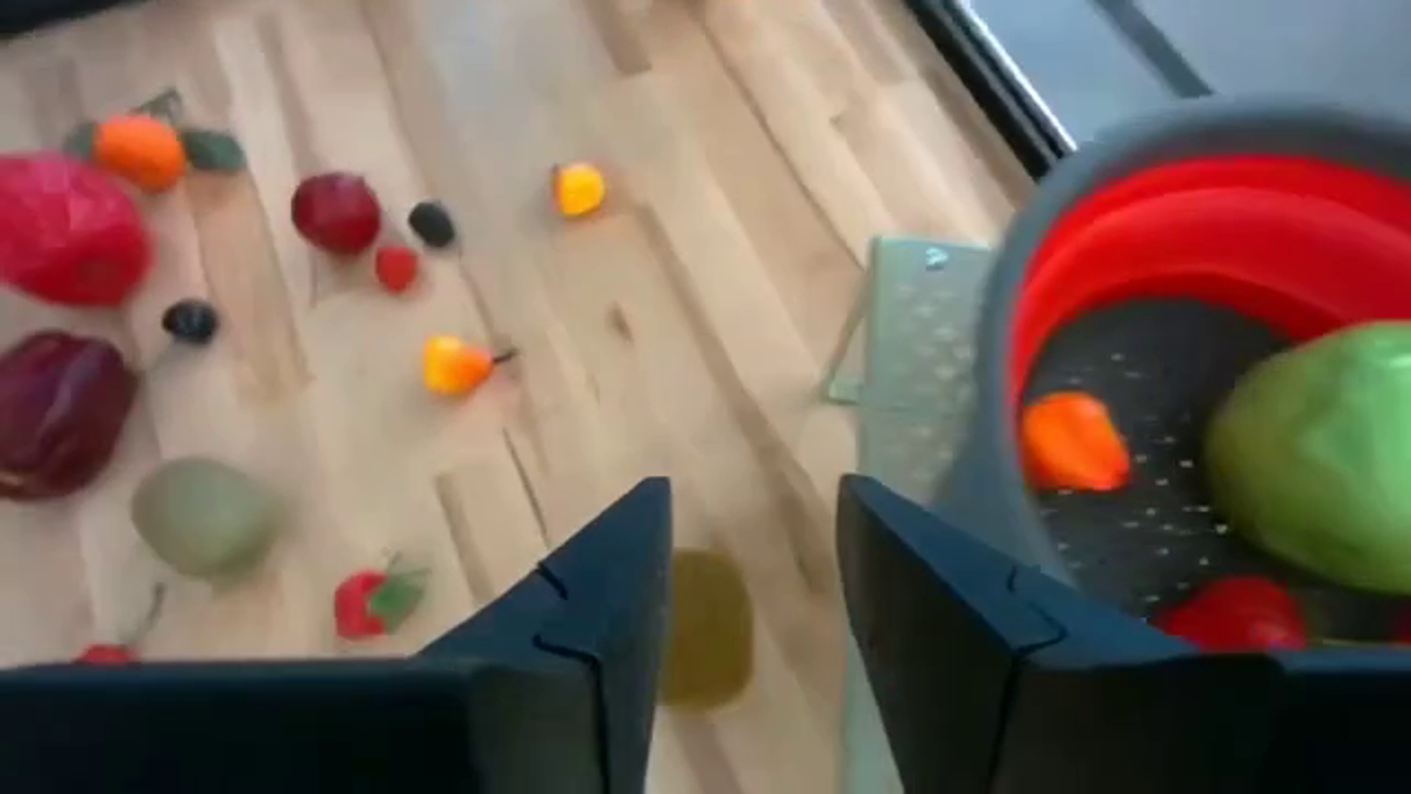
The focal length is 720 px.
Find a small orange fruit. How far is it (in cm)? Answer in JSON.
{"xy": [139, 151], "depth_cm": 41.4}
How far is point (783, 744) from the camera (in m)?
0.34
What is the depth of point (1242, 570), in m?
0.22
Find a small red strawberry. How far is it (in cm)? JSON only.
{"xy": [380, 594], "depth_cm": 34.1}
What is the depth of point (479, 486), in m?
0.38
